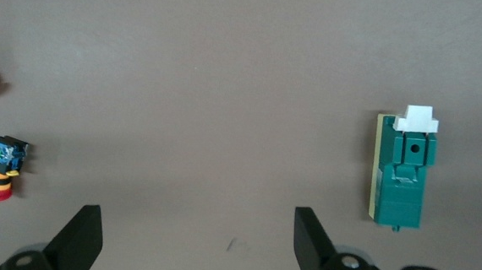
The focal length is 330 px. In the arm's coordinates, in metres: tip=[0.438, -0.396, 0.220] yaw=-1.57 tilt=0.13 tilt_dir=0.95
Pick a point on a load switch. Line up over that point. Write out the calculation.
Load switch: at (402, 171)
Where the gripper would land: (230, 150)
Offset right in the image ≈ 0.183 m
Offset up in the image ≈ -0.017 m
Image right, in the arm's axes = (cos(yaw), sin(yaw)) = (cos(-1.57), sin(-1.57)) = (0.001, -1.000)
Image up, in the arm's axes = (-sin(yaw), cos(yaw)) = (1.000, 0.001)
Move = offset right × image right + offset up × image up = 0.183 × (0.001, -1.000) + (-0.017) × (1.000, 0.001) = (-0.017, -0.183) m
Target = tip + move = (0.438, -0.396) + (-0.017, -0.183) = (0.421, -0.579) m
Length of the move = √((-0.017)² + (-0.183)²) = 0.184 m
Lined up to begin with (within 0.02 m)? 0.184 ≥ 0.02, so no
